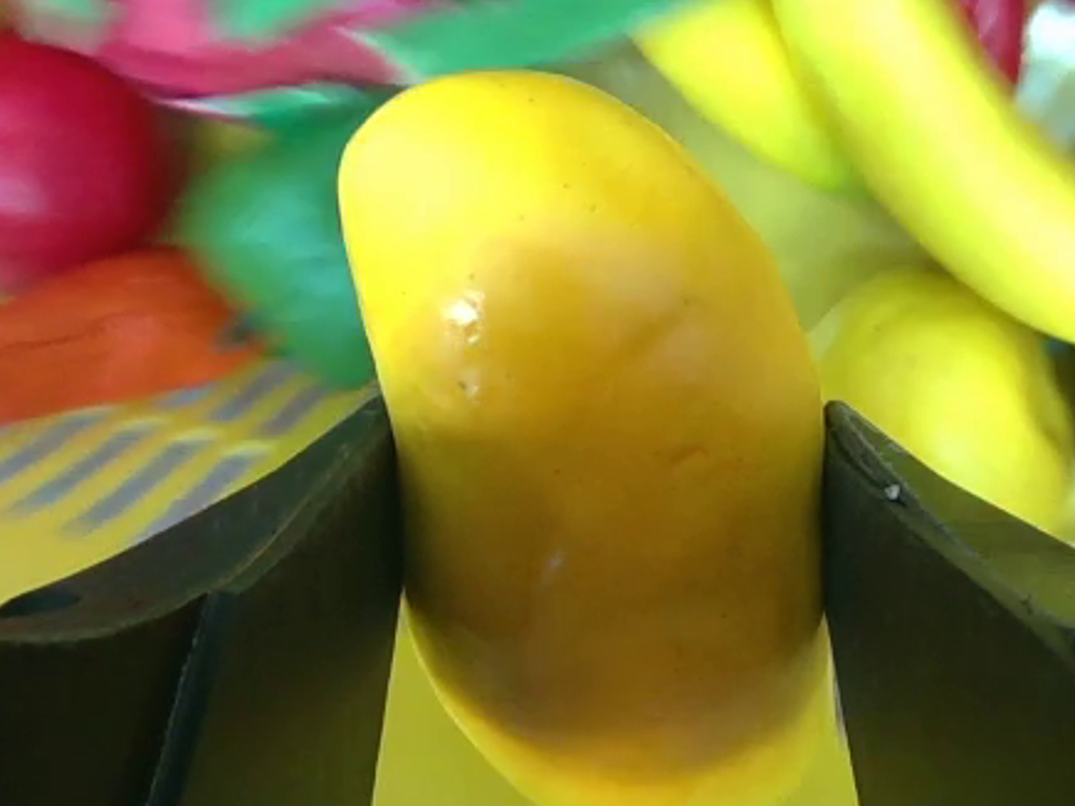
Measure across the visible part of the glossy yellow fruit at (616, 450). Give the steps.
Physical span ≈ 5.5 cm
Endpoints: (402, 487), (821, 415)
Apparent span = √((821 - 402)² + (487 - 415)²) = 425 px
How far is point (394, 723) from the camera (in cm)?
16.6
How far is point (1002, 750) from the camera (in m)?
0.074
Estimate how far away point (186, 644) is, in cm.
6.9
